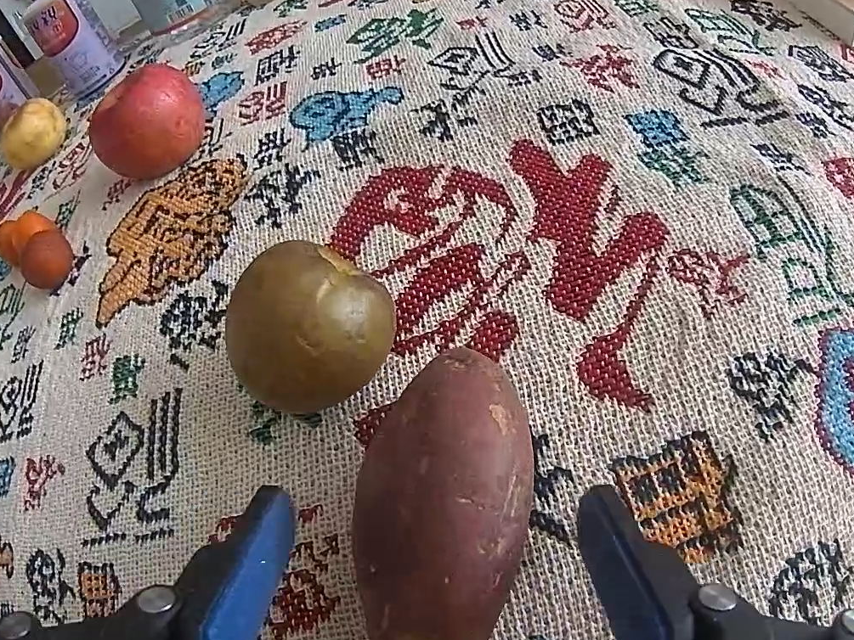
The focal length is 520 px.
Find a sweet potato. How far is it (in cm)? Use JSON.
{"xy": [443, 523], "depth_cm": 10.0}
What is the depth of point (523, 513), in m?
0.108
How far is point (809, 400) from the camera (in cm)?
12.3
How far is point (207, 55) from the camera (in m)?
0.327
